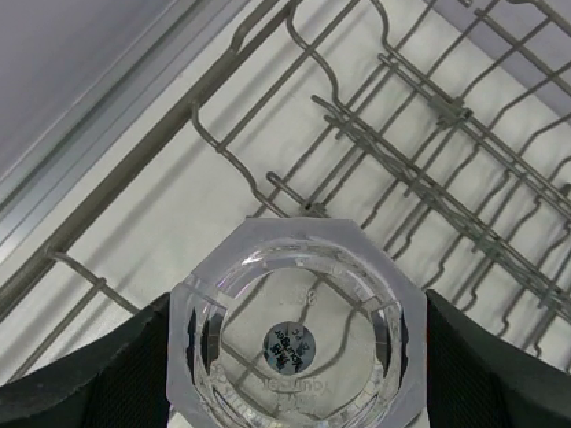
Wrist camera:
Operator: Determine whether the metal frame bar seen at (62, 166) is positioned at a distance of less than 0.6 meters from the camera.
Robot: Yes
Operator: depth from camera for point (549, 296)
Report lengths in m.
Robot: 0.361 meters
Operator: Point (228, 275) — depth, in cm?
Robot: 13.6 centimeters
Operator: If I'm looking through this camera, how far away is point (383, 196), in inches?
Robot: 14.1 inches
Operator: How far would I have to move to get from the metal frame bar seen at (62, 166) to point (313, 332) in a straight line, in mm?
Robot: 263 millimeters
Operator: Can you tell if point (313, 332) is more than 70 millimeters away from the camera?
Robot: Yes
